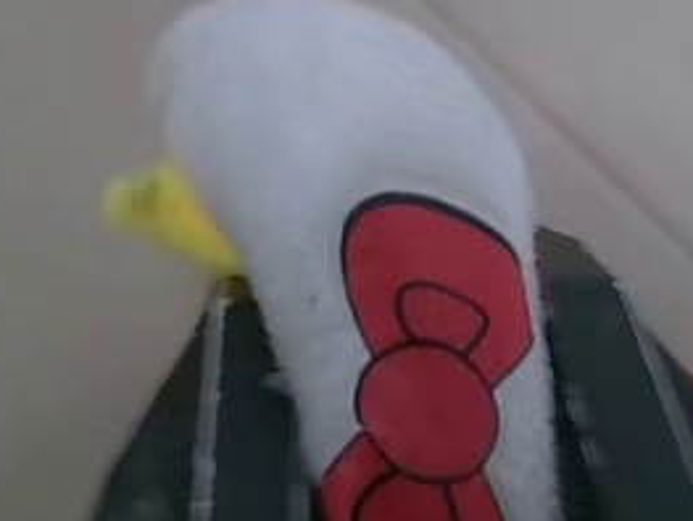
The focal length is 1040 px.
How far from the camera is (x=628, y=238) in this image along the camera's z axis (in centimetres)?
12.6

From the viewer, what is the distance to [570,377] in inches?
2.71

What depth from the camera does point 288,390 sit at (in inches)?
2.62

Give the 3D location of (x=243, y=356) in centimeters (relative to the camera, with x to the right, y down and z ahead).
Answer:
(-0.7, 0.6, 7.0)

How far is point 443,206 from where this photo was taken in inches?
2.87

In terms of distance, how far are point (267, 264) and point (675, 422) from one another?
2.8 cm

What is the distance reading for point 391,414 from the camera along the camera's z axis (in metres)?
0.064

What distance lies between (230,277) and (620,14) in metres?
0.082

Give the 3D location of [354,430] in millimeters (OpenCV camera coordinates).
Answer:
(0, 10, 63)

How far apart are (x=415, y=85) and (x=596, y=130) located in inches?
2.14

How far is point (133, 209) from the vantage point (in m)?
0.097

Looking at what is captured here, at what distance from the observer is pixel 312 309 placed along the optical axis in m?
0.067

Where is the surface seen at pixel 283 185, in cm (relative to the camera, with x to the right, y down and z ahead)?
(-0.4, -0.5, 7.3)

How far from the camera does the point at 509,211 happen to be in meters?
0.075

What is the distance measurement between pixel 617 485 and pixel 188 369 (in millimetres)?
28

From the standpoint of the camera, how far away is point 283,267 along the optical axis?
69 millimetres
